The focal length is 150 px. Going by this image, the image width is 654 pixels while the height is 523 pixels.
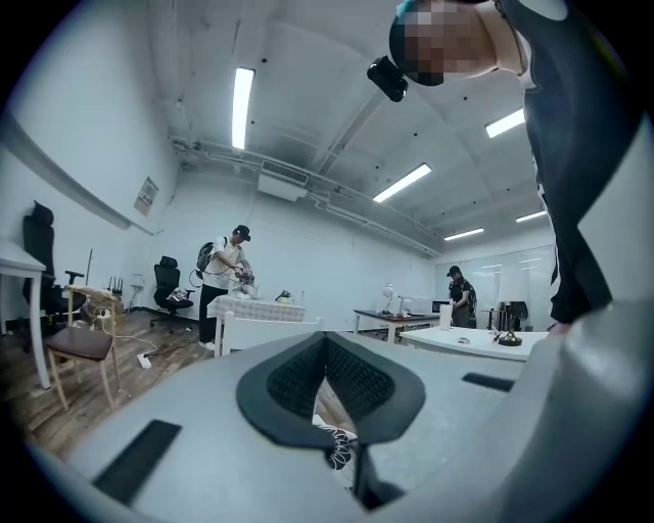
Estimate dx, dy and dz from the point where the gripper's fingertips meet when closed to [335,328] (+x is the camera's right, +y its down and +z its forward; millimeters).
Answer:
(233, 1686, 3461)

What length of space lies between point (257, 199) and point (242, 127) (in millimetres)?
1776

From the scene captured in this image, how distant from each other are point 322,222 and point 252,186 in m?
1.873

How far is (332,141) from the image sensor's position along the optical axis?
7.898ft

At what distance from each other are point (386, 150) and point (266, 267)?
3.446 m

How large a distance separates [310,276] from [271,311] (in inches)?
75.40

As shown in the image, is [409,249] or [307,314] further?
[409,249]

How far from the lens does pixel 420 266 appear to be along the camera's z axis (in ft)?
17.452

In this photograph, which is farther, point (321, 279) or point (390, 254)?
point (390, 254)

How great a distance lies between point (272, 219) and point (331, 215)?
152.5 centimetres

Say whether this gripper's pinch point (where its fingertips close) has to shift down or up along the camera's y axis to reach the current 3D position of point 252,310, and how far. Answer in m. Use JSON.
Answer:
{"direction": "down", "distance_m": 0.523}

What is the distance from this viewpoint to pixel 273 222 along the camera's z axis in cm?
331.3

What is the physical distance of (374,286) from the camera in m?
4.221

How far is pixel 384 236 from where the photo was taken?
15.298 ft

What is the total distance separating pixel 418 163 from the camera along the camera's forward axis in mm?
2717

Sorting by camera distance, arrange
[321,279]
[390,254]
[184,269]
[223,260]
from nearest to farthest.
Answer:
[223,260]
[184,269]
[321,279]
[390,254]

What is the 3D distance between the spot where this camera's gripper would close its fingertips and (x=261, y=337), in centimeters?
47.4

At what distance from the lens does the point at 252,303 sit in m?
1.559

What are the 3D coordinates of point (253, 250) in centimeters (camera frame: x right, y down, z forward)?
(-151.7, -14.7, 307.1)

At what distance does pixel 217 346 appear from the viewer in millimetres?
1327

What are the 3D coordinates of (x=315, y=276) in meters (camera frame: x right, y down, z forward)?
(-0.249, 0.436, 3.570)

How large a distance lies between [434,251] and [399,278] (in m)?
1.827

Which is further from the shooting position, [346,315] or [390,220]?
[390,220]

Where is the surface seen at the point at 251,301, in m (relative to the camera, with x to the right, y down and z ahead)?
(-0.813, 0.487, 1.563)

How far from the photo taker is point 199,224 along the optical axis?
2596 mm

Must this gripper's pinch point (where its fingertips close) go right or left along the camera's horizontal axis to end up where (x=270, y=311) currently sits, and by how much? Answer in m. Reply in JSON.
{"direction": "left", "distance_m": 0.633}

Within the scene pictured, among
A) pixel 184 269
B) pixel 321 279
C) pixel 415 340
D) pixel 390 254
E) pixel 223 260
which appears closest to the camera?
pixel 415 340
